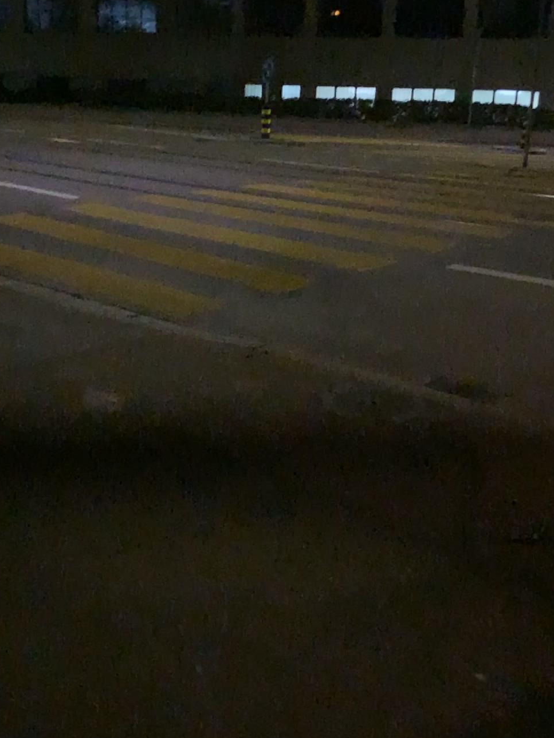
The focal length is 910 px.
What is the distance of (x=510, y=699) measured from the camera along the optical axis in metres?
2.32

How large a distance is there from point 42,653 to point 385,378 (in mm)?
2930

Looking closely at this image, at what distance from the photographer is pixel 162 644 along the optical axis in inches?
99.1

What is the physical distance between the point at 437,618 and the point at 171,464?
151cm

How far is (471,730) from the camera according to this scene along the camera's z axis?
7.27 feet

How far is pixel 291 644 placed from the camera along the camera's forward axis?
2.54 m

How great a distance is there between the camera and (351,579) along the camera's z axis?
289cm

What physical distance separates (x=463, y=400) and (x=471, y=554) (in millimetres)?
1751

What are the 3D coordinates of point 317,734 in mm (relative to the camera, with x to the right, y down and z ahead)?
(94, 862, 2189)

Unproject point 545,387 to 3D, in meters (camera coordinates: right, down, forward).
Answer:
(1.45, 0.10, 4.99)

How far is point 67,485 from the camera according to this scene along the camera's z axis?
358 cm

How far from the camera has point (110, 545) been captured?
10.1 ft

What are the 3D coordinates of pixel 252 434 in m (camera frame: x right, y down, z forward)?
(-0.11, 0.30, 4.18)

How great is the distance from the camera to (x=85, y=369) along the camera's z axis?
4.96 meters

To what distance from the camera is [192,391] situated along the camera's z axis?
4688mm
